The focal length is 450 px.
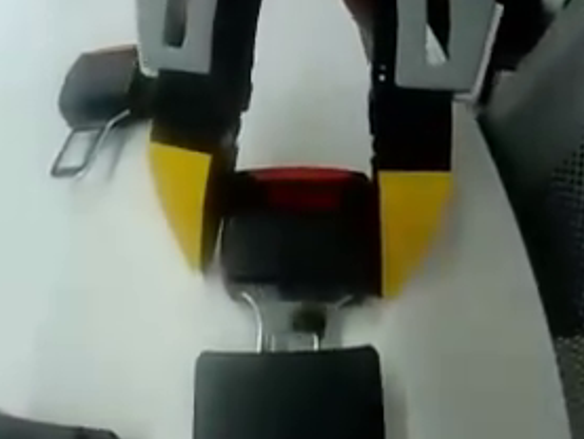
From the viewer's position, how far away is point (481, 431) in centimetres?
12.4

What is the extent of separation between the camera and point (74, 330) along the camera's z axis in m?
0.15

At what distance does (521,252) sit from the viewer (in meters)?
0.16

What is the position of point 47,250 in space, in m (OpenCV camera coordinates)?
(-0.104, 0.010, 0.170)

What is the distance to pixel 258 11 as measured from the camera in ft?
0.45

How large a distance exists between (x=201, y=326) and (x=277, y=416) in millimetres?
57

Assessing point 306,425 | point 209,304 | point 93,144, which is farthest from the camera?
point 93,144

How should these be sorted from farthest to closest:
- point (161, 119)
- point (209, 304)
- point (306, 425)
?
1. point (209, 304)
2. point (161, 119)
3. point (306, 425)

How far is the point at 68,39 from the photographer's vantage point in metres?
0.27

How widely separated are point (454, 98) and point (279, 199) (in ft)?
0.21

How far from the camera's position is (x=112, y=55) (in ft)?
0.69

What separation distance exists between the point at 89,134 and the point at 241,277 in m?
0.13

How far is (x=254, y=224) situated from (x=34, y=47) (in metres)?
0.25

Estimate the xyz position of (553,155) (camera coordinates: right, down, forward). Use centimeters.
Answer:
(12.0, -3.4, 18.2)

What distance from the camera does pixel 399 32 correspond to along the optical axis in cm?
11.0

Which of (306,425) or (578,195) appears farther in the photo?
(578,195)

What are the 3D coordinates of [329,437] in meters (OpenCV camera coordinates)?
(0.009, 0.052, 0.098)

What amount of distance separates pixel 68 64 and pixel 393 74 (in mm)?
226

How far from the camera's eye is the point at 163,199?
0.462ft

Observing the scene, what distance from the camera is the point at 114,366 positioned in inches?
5.54

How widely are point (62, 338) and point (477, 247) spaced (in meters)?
0.16

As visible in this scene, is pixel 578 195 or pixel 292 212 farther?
pixel 578 195

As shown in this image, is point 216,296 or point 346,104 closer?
point 216,296
